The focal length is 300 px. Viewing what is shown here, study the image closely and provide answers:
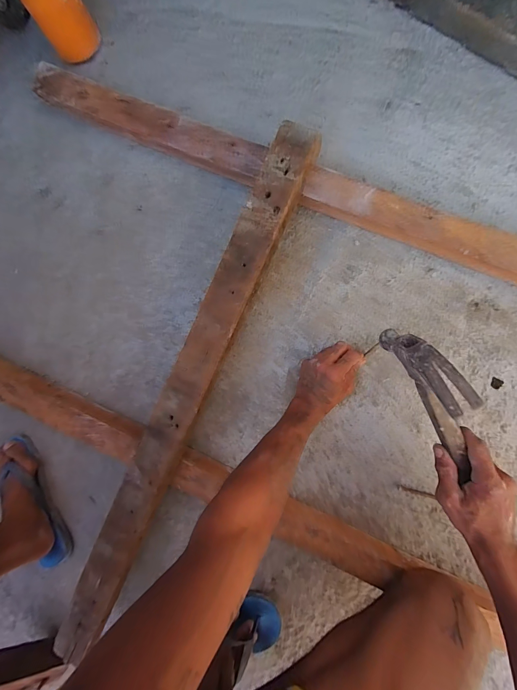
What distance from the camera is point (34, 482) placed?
59.4cm

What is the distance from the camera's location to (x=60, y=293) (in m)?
0.58

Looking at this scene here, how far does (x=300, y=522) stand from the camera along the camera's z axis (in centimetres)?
47.0

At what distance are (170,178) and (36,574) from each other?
0.81m

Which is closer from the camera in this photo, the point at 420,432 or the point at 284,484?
the point at 284,484

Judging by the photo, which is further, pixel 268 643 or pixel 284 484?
pixel 268 643

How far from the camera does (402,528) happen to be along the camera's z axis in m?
0.49

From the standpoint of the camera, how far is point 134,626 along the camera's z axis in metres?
0.21

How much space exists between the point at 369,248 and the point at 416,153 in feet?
0.54

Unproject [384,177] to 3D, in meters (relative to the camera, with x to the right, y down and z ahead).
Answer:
(0.203, -0.271, 0.490)

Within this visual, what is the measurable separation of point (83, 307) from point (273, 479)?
1.530 feet

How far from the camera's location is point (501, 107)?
1.510 ft

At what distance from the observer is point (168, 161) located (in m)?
0.55

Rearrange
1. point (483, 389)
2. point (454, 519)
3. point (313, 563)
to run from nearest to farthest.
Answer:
point (454, 519)
point (483, 389)
point (313, 563)

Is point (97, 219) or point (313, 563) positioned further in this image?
point (97, 219)

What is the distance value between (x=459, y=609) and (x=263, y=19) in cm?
91.2

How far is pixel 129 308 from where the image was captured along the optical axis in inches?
22.17

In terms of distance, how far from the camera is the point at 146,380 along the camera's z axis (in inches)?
22.15

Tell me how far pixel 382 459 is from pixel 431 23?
691mm

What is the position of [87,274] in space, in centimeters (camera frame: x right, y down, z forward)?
(-32.4, -13.3, 57.4)

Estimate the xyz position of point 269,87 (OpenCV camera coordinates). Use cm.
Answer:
(1.9, -44.2, 52.2)

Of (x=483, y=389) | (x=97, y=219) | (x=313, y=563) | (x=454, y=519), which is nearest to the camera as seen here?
(x=454, y=519)

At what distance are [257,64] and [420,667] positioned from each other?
880 millimetres
